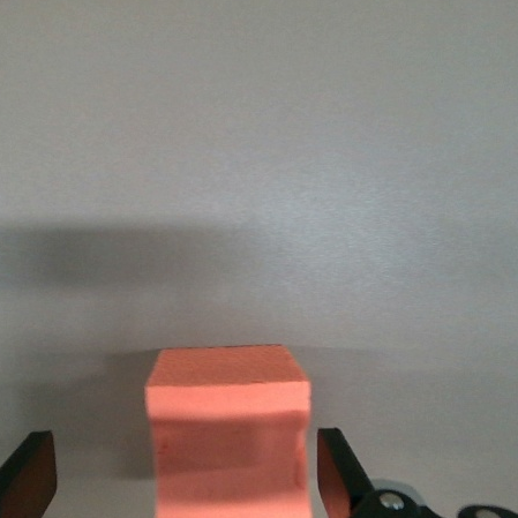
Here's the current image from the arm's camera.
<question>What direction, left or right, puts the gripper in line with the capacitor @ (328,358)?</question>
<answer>no capacitor in view</answer>
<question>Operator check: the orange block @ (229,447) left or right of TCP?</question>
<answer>right</answer>
